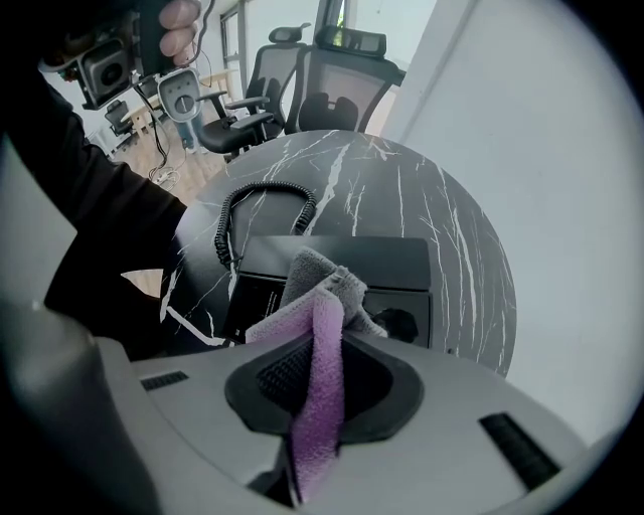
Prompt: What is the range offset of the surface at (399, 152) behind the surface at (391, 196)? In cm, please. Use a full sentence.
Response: Depth-wise, the surface at (399, 152) exceeds the surface at (391, 196) by 9.1 centimeters.

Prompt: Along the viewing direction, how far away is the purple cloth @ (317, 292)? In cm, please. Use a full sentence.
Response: The depth of the purple cloth @ (317, 292) is 10.9 centimeters.

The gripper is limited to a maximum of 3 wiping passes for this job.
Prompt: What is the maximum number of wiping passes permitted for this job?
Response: 3 wiping passes.

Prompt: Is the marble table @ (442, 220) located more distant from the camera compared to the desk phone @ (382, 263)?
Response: yes

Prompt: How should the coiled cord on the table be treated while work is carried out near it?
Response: The cord should be kept clear of the gripper and should not be snagged or pulled.

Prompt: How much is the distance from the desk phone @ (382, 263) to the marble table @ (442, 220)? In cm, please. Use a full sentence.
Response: Measured in 3D, the distance from the desk phone @ (382, 263) to the marble table @ (442, 220) is 28.1 centimeters.

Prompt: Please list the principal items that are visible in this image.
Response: The image shows a purple and grey cloth, a dark desk phone with a coiled cord, a round marble-patterned table, office chairs, and a person's arm and hand holding a device.

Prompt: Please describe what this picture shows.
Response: A gripper holds a soft cloth over a dark device with a coiled cord on a round, dark marble-patterned table, with office chairs in the background and a person's arm at the left.

